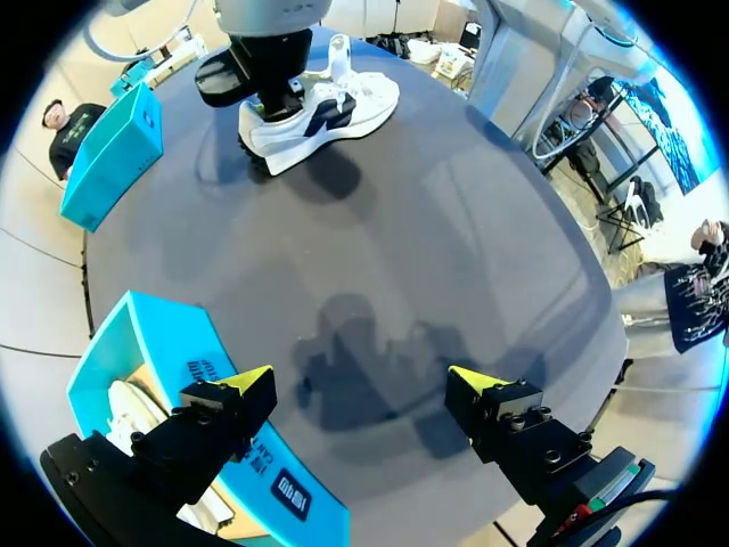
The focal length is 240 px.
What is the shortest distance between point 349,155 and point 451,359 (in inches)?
13.12

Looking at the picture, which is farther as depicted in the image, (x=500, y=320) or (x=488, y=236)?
(x=488, y=236)

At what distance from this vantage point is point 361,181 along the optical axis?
1.097 ft

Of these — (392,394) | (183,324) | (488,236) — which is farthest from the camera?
(488,236)

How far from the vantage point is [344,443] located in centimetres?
25.4

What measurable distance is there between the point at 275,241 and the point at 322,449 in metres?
0.286

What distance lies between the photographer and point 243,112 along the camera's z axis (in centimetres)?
23.2

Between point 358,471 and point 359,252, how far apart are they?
0.296 meters

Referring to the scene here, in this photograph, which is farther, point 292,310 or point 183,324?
point 292,310

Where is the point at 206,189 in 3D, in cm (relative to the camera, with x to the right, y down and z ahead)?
(-26.6, -15.3, 32.9)

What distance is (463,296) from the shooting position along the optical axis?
11.83 inches

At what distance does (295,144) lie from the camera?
306mm

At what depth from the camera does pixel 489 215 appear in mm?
329

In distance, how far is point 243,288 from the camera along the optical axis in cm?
29.4

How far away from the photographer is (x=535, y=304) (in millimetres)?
301

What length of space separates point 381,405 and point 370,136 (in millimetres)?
407

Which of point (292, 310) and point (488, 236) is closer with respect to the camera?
point (292, 310)

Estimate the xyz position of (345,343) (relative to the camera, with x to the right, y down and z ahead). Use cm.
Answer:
(-2.0, 7.8, 28.4)

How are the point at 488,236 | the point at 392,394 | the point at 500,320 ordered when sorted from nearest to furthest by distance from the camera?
the point at 392,394 → the point at 500,320 → the point at 488,236

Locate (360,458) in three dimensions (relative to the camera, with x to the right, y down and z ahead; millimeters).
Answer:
(-2, 233, 250)

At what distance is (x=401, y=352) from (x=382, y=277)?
9.7cm

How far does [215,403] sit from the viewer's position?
56 mm

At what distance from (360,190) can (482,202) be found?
192mm
